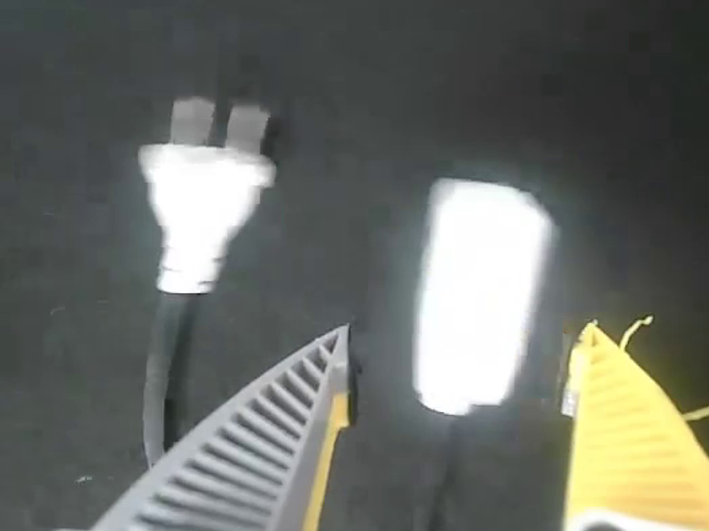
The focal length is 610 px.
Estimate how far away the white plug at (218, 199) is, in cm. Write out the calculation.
Physical size ≈ 2.9 cm
Endpoints: (153, 209), (259, 194)
Size in the image = √((259 − 153)² + (209 − 194)²) = 107 px
Depth = focal length × physical size ÷ size in the image = 610 × 2.9 ÷ 107 = 16.5 cm
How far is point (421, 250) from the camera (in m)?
0.17
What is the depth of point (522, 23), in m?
0.15
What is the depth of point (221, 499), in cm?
8.4
